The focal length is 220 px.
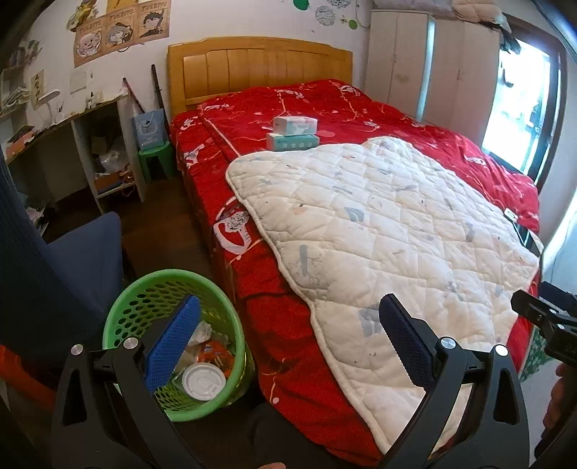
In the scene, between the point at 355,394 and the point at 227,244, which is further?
the point at 227,244

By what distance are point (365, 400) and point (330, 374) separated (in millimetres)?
57

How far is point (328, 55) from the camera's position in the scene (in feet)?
5.35

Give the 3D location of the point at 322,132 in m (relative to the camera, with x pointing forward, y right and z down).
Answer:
(0.852, 0.134, -0.418)

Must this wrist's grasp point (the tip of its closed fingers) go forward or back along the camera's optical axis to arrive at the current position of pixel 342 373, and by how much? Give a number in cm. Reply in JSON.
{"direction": "forward", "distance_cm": 8.7}

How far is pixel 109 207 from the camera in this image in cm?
122.9

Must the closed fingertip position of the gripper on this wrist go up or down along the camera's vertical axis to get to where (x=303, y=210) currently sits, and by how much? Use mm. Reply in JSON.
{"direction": "up", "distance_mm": 74}

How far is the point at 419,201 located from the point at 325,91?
4.955 feet

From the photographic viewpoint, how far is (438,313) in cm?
23.5

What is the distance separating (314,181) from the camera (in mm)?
472

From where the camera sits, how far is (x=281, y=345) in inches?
11.44

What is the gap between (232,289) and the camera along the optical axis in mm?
436

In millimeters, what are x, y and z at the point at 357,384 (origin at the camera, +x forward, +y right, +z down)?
(204, 77, 174)

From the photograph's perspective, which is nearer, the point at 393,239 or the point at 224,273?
the point at 393,239

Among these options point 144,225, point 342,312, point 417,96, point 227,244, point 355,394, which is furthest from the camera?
point 417,96

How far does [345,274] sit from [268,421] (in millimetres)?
233

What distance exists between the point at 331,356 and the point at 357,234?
187 mm

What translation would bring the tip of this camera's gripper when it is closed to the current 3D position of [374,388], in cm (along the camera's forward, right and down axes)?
(6.3, 9.6, 14.0)

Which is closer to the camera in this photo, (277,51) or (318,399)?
(318,399)

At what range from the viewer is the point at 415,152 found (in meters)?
0.78

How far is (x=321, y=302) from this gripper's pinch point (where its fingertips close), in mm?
169

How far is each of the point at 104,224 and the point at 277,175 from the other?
530mm

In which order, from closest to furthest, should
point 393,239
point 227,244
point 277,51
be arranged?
point 393,239, point 227,244, point 277,51

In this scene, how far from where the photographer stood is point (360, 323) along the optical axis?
9.48 inches

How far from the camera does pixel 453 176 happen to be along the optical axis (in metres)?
0.65

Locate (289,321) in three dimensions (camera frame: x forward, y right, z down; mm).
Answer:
(304, -2, 127)
